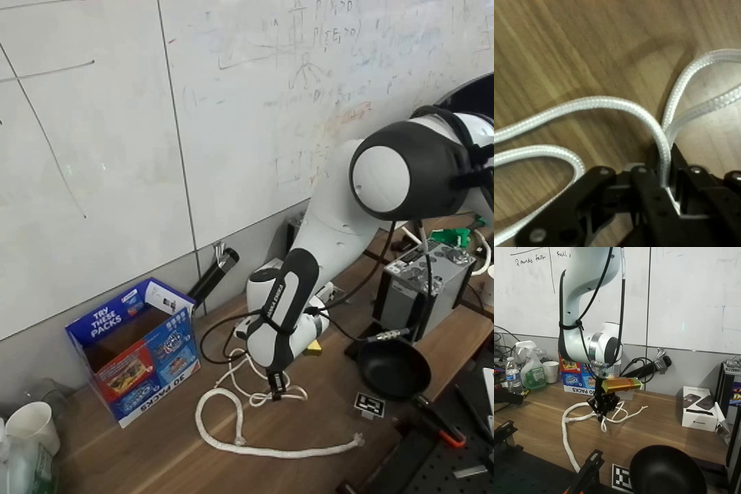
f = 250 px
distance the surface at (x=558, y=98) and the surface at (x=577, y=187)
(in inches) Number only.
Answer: 2.3
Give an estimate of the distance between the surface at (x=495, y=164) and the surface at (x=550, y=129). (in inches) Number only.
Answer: 1.5
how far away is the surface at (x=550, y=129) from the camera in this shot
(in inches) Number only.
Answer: 6.0
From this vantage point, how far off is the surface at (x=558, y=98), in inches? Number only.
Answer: 5.8
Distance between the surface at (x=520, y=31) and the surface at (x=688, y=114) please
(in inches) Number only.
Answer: 4.1
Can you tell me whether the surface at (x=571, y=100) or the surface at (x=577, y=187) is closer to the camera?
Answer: surface at (x=577, y=187)
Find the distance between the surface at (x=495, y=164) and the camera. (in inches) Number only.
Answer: 5.9
